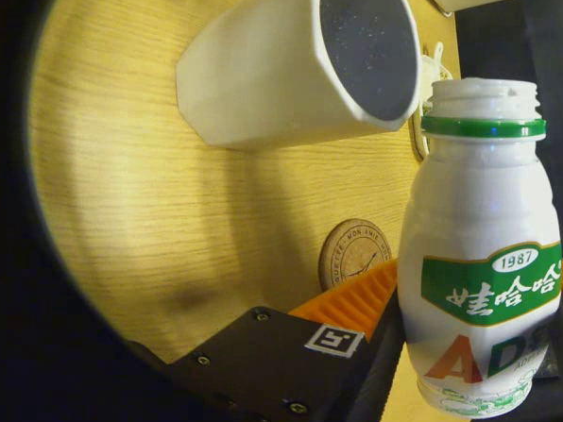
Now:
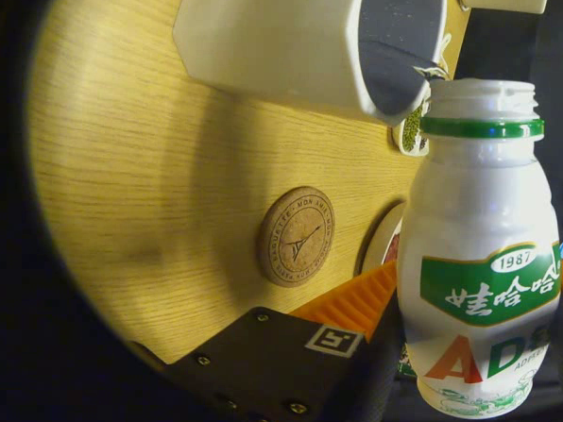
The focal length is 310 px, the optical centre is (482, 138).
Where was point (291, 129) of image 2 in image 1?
[319, 170]
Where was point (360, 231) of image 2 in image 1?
hidden
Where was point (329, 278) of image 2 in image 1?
hidden
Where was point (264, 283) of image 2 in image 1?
hidden
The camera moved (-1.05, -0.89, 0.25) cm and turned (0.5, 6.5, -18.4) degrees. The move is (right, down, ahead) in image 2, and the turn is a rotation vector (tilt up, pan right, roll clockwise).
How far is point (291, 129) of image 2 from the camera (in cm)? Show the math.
Same point in image 1: (319, 170)
Lens distortion: too large to triangulate
Depth: about 20.9 cm
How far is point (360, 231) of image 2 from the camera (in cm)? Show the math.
Same point in image 1: hidden, so can't triangulate
Depth: about 35.2 cm
